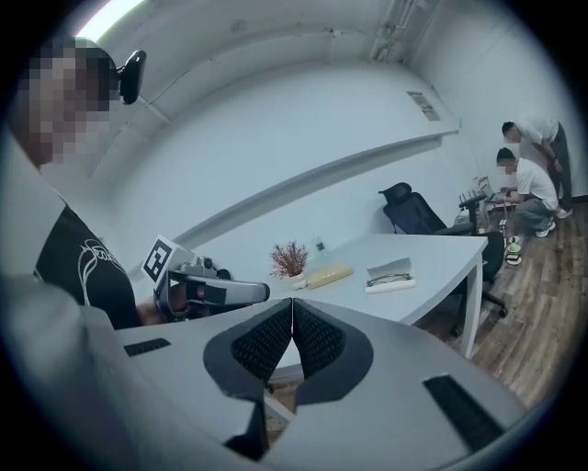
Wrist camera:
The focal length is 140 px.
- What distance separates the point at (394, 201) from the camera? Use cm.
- 100.8 cm.
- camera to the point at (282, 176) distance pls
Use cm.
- 112.8 cm.
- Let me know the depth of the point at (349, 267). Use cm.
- 62.1 cm.
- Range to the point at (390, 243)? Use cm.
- 73.7 cm.
